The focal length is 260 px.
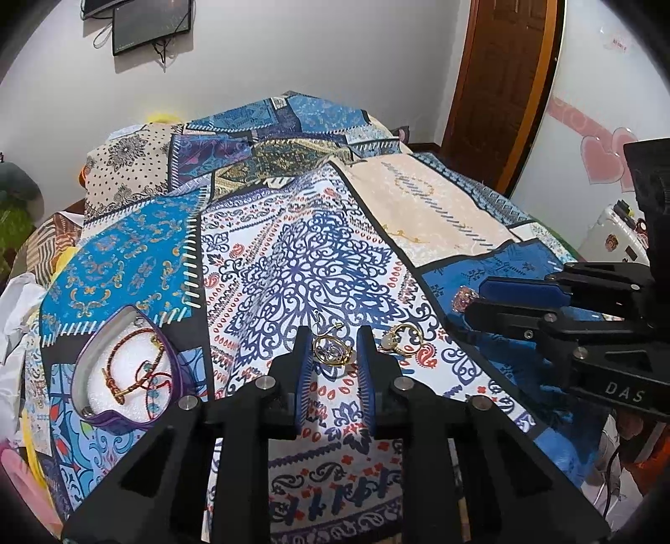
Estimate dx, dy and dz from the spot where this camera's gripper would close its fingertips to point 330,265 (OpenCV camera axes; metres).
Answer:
(-0.004, -0.038, 0.042)

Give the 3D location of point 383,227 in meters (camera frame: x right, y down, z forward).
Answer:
(0.041, -0.036, 0.214)

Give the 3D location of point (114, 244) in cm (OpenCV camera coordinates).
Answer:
(-26.1, -3.0, 22.0)

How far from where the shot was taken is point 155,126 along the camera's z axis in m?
0.463

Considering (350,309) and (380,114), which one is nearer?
(350,309)

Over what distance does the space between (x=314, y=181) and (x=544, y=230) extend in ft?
1.006

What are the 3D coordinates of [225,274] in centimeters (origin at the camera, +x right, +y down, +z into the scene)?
(-9.9, 0.4, 21.7)

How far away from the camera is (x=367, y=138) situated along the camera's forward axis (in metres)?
0.533

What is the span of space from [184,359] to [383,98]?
1893 millimetres

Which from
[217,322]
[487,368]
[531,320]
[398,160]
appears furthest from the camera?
[398,160]

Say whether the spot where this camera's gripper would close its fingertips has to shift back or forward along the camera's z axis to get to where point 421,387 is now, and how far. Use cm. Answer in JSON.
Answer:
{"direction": "back", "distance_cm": 5.5}

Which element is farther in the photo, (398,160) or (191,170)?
(191,170)

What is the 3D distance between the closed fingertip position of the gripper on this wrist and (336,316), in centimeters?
2.1

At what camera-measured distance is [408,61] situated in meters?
1.309

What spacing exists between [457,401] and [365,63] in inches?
70.07

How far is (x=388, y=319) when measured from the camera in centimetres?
15.0

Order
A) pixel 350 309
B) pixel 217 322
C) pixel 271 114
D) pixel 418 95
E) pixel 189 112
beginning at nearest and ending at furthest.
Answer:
1. pixel 350 309
2. pixel 217 322
3. pixel 271 114
4. pixel 189 112
5. pixel 418 95

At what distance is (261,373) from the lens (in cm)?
12.5

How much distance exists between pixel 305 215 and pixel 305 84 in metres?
1.436

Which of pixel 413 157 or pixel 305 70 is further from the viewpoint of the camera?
pixel 305 70

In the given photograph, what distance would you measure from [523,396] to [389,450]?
0.074 m

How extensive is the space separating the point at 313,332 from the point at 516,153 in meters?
1.270

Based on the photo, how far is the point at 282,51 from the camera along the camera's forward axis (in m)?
0.985

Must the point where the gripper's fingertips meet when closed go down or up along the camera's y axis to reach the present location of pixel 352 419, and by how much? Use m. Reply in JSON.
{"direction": "down", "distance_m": 0.038}

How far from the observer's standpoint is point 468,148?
1683 millimetres

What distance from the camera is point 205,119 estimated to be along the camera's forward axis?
54.9 cm

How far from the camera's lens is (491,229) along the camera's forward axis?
0.802 ft
